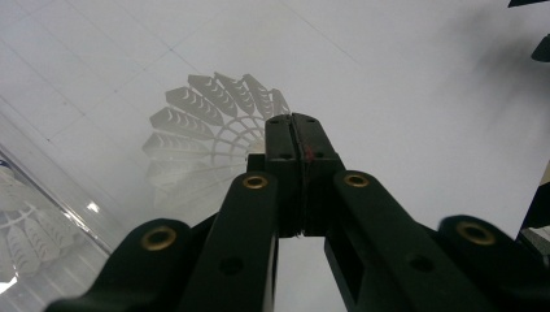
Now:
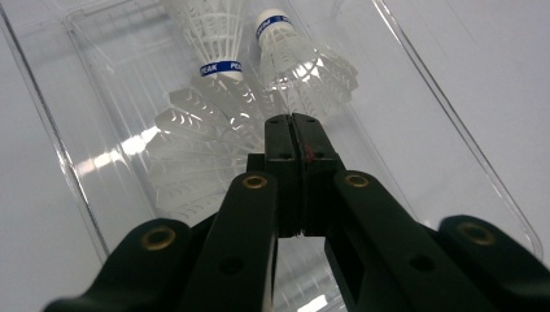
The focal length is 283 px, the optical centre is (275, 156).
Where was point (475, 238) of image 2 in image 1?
on the gripper
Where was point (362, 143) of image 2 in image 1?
hidden
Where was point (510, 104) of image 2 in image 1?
hidden
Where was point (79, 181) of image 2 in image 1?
out of view
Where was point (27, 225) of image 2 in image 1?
out of view
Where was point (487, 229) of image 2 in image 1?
on the gripper
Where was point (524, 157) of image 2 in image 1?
hidden
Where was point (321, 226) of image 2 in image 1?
on the gripper
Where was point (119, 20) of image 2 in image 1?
out of view
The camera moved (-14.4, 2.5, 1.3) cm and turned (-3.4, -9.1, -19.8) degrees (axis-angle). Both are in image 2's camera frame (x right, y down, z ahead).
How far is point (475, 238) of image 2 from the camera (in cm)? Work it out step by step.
In image 1: it moves with the camera, so can't triangulate
Depth ≈ 6.1 cm
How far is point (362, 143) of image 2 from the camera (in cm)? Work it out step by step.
In image 1: hidden, so can't triangulate
Depth ≈ 19.9 cm
